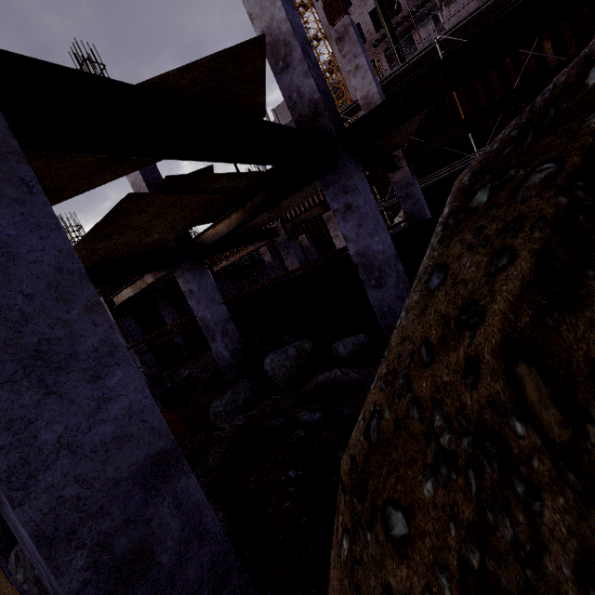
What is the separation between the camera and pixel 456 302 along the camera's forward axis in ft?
4.55

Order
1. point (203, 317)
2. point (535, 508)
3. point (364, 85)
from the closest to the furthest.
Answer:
point (535, 508), point (203, 317), point (364, 85)

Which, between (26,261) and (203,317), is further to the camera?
(203,317)

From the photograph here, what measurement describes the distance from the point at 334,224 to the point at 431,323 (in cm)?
1512

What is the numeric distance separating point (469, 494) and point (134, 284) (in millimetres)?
10787

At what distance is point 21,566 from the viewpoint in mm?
2941

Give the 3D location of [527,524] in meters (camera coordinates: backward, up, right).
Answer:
(-1.04, -0.80, 0.81)

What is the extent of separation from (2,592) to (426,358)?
18.4ft

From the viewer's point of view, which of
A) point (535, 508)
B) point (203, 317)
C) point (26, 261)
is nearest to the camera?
point (535, 508)

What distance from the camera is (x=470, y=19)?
9711mm

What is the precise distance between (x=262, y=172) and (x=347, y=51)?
6.37 m

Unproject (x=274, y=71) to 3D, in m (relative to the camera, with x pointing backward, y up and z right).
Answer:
(-5.06, 3.85, -0.39)

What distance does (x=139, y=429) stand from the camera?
4.84 feet

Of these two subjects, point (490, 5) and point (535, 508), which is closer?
point (535, 508)

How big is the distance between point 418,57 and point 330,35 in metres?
31.8

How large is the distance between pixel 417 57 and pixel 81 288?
13.1 metres

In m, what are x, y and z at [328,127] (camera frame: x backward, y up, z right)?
(-4.91, 2.80, 0.51)

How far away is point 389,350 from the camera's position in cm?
180

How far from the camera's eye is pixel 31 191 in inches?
55.5

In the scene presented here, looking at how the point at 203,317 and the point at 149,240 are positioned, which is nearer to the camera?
the point at 149,240

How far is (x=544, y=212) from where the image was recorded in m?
1.18

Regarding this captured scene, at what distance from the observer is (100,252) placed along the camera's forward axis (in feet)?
18.1

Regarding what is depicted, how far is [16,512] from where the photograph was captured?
3.58 ft
